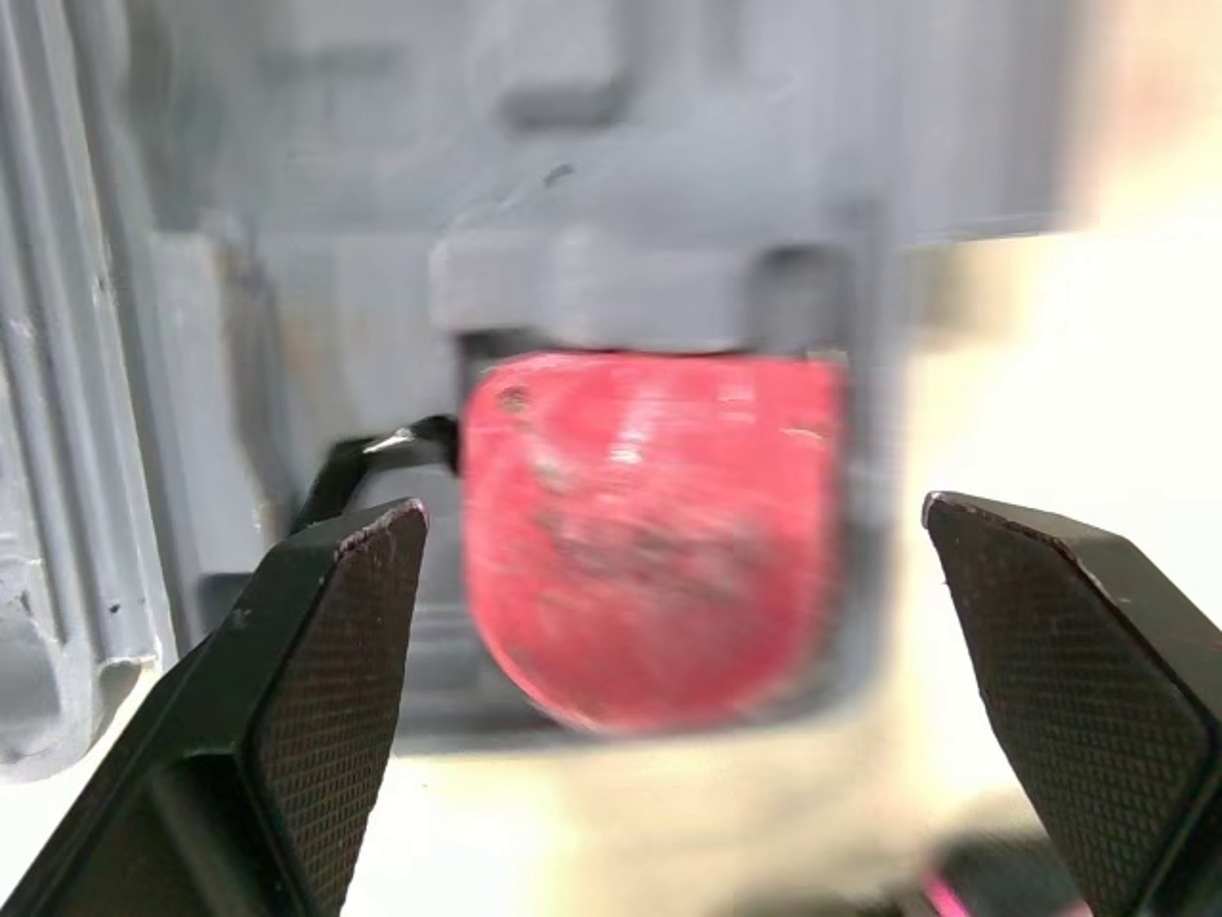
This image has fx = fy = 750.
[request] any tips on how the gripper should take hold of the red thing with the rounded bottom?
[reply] line the jaws up on its left and right sides and close gently, watching out for the grey plastic around it.
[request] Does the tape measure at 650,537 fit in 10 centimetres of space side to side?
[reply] yes
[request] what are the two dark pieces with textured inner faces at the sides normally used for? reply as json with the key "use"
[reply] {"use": "gripping and holding objects"}
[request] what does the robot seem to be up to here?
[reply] it looks like it's moving its open gripper in toward a red object set against some grey plastic, maybe to grab it.
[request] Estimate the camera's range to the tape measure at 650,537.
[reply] The distance from the camera to the tape measure at 650,537 is 10.9 centimetres.
